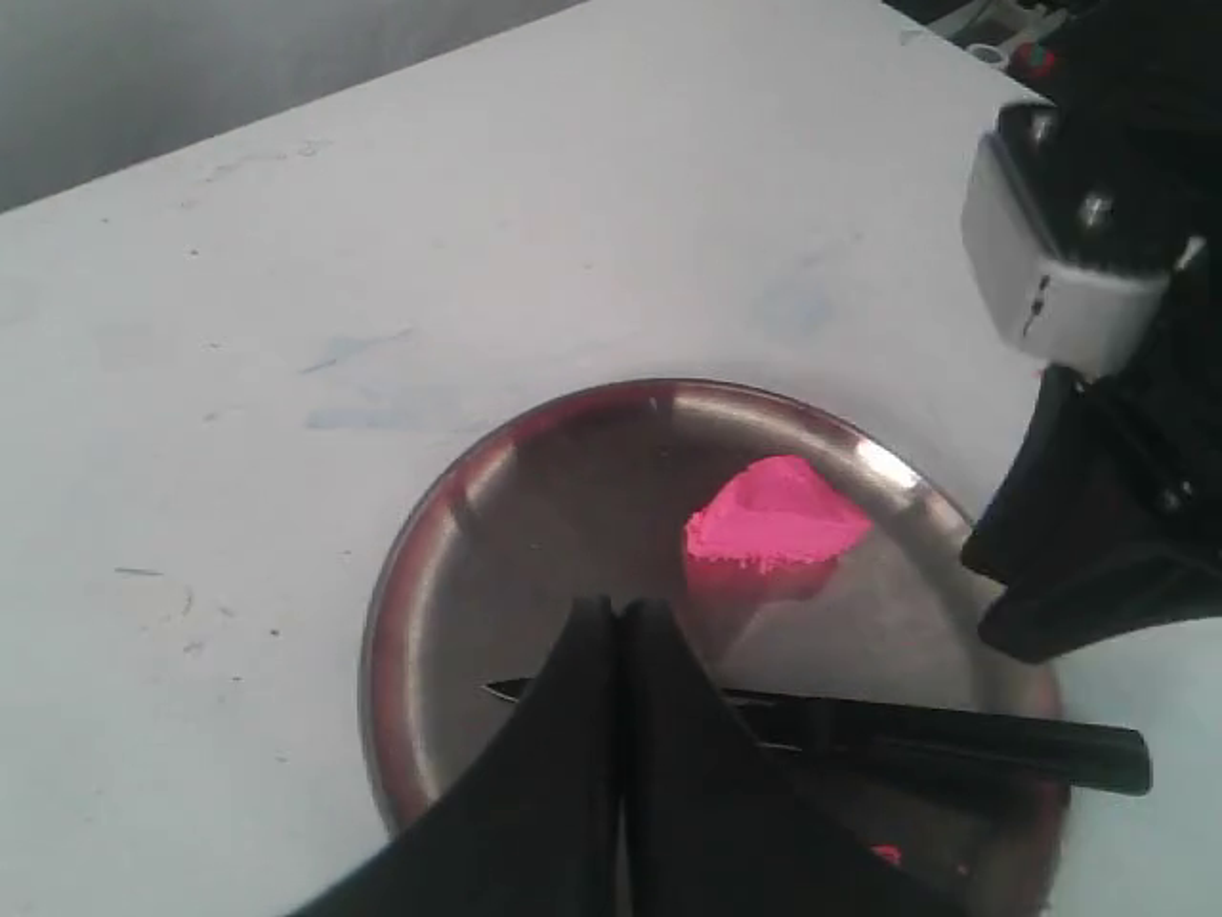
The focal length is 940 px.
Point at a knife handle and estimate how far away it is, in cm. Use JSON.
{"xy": [995, 746], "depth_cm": 33.7}
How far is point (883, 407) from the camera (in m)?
0.452
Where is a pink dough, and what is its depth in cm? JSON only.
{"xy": [778, 516], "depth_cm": 39.0}
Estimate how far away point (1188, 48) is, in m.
2.523
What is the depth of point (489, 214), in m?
0.517
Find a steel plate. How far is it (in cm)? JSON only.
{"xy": [566, 505], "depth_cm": 38.6}
